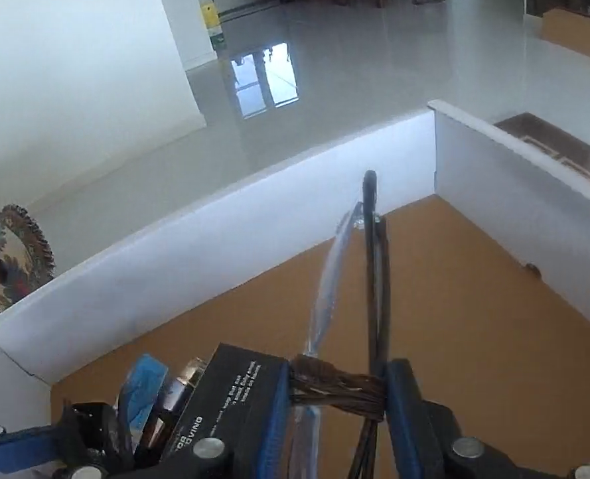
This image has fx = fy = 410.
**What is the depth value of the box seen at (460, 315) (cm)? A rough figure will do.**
Approximately 29 centimetres.

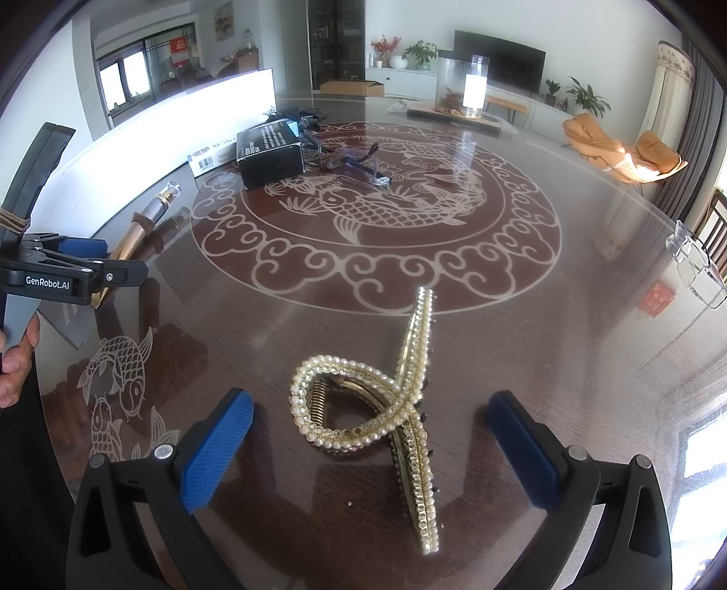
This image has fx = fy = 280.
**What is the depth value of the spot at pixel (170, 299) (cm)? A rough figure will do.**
Approximately 15 centimetres.

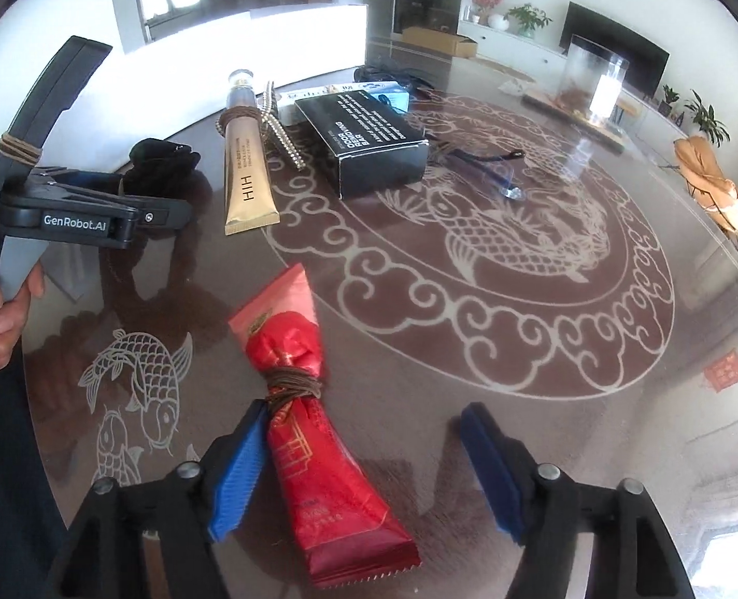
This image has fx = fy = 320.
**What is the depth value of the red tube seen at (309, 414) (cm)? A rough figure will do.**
Approximately 10 centimetres.

